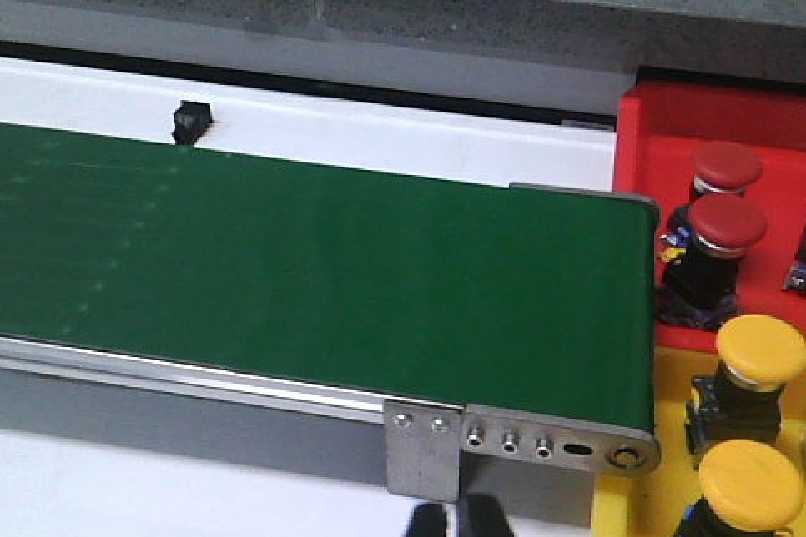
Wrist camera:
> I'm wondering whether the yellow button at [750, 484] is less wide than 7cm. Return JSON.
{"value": true}
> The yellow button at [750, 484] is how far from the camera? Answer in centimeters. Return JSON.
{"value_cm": 30.5}
